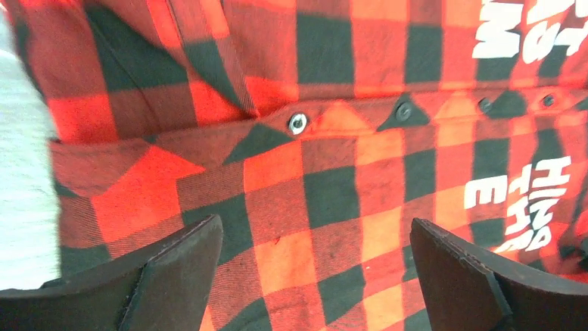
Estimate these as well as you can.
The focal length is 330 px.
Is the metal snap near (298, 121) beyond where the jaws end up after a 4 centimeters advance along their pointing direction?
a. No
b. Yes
b.

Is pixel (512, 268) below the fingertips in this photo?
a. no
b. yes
b.

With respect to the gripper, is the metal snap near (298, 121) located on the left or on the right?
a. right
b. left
b.

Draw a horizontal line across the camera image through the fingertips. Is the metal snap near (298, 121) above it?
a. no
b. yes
b.

